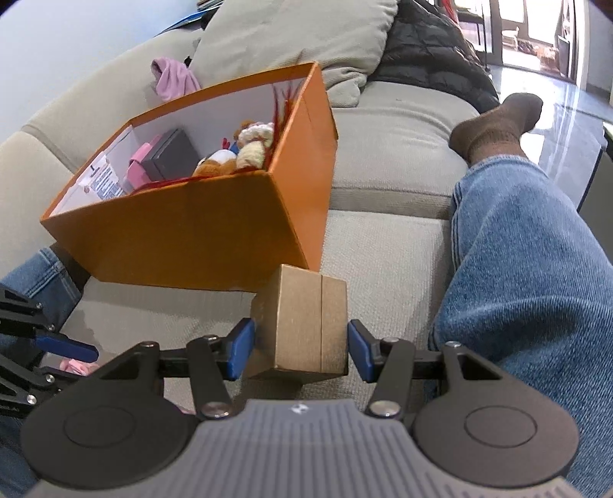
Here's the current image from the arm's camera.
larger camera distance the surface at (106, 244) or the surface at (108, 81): The surface at (108, 81)
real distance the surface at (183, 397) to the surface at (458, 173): 14 inches
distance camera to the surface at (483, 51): 55 inches
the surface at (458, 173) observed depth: 11 inches
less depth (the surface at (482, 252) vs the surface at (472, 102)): The surface at (482, 252)
